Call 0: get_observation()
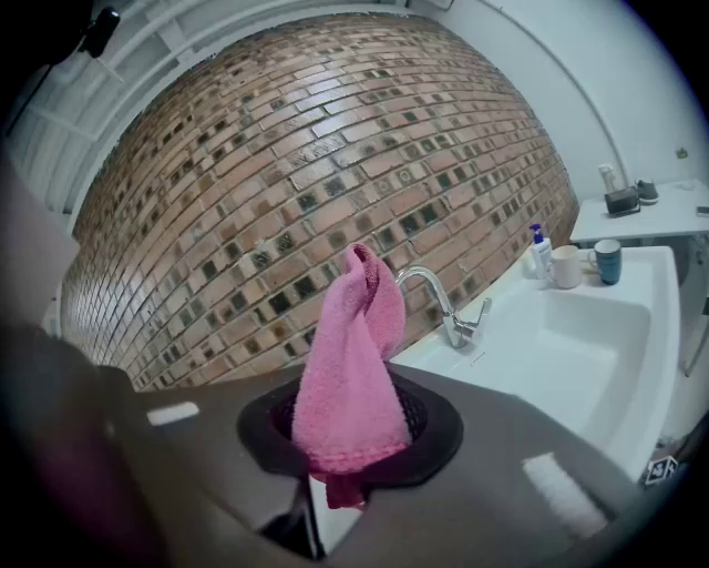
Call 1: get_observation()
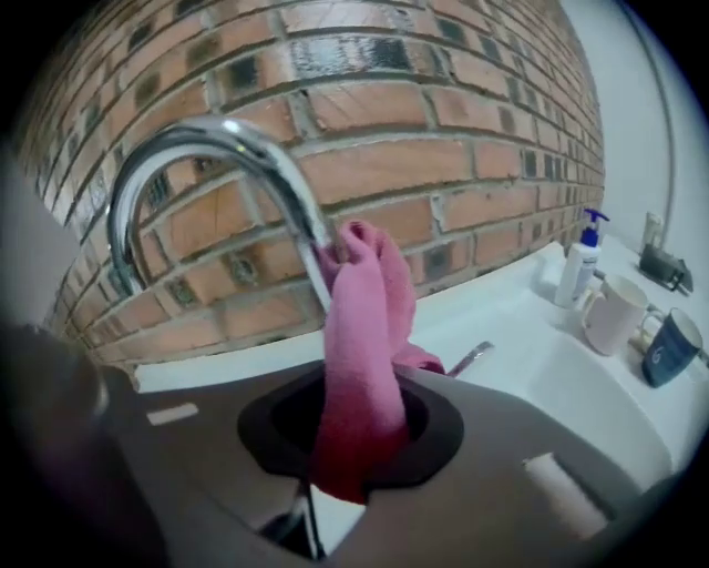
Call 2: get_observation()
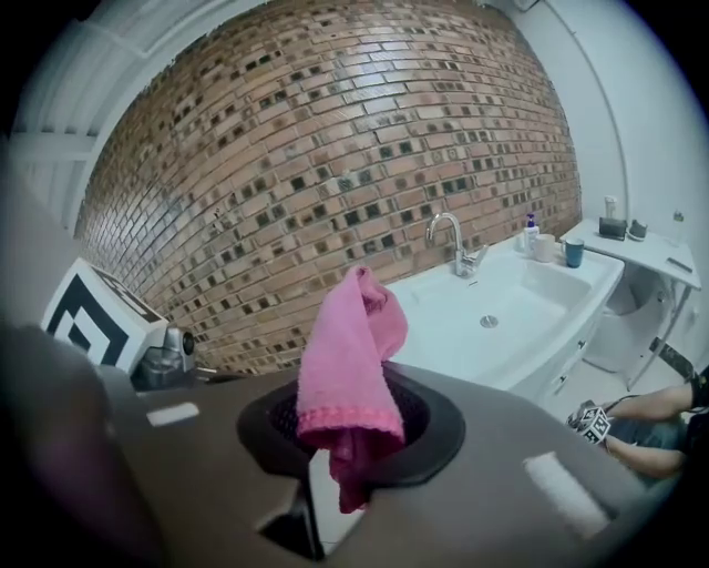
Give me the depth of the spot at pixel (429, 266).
0.641 meters.

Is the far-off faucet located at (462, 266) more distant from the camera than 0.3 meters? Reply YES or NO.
YES.

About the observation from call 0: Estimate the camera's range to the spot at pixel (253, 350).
0.397 meters.

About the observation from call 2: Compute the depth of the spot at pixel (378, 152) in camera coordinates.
0.489 meters.

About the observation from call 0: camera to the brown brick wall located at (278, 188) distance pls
0.370 meters.

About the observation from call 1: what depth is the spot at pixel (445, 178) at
0.153 meters.

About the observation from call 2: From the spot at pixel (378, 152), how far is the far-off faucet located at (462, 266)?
0.506 meters.

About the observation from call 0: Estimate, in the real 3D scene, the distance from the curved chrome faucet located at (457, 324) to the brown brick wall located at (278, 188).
0.549 meters.

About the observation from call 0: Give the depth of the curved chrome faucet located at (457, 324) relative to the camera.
0.353 meters.

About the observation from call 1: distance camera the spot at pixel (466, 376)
0.162 meters.

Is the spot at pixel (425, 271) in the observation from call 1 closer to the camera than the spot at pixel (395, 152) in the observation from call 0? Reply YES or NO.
YES.

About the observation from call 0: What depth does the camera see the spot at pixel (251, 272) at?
0.381 meters.

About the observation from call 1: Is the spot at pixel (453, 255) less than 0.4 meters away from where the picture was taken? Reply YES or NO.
YES.

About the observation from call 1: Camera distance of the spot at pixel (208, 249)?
0.136 meters.

